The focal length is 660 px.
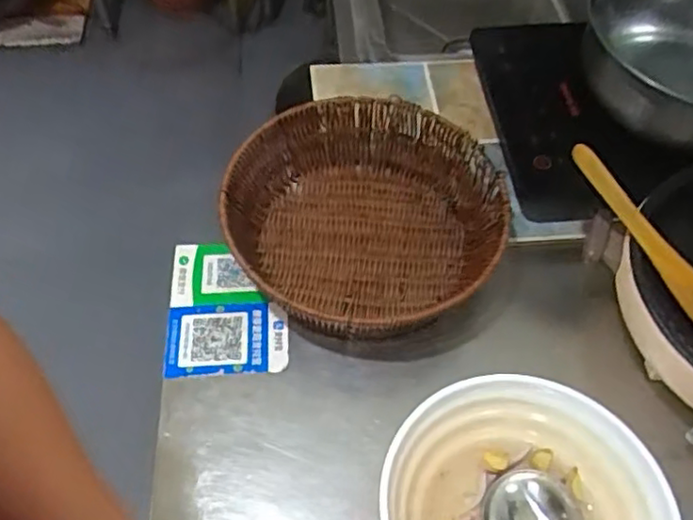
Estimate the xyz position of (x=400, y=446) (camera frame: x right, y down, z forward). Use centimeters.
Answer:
(4.0, 14.1, 49.1)

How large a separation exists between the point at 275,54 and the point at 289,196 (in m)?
1.145

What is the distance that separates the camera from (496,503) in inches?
20.01

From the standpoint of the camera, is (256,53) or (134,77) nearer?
(256,53)

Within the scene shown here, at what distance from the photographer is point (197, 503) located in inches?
21.94

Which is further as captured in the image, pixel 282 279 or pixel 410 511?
pixel 282 279

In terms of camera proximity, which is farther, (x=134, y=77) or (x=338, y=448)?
(x=134, y=77)

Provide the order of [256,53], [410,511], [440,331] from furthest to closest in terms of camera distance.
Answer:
[256,53] → [440,331] → [410,511]

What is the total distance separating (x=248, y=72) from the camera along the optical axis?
1.835m

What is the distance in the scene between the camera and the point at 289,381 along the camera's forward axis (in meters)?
0.631

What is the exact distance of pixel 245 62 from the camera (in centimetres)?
186.6

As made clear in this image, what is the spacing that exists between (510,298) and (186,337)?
0.336 meters

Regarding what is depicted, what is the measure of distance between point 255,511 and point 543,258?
398mm

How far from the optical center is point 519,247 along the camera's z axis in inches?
28.52

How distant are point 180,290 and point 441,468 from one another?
343mm

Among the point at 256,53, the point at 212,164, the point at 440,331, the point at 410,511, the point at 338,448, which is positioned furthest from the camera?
the point at 212,164

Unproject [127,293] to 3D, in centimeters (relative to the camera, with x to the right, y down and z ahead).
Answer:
(-74.1, 11.3, 219.3)

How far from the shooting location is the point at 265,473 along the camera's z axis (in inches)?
22.49

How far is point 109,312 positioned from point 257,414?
1761 millimetres

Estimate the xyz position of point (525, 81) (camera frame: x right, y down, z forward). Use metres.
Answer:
(0.208, -0.207, 0.782)

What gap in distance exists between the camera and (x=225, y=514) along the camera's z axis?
55.0cm

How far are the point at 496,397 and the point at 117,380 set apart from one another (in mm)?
1950

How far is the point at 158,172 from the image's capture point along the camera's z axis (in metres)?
2.071
